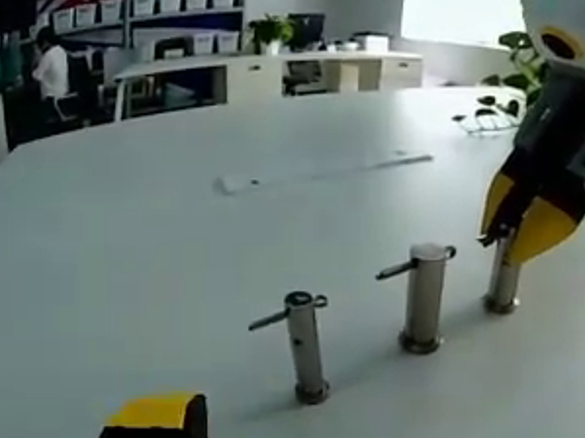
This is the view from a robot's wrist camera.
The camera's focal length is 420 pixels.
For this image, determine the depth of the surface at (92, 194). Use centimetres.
50.4 centimetres
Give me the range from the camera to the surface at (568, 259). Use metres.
0.296 metres
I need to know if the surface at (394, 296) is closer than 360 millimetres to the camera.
Yes
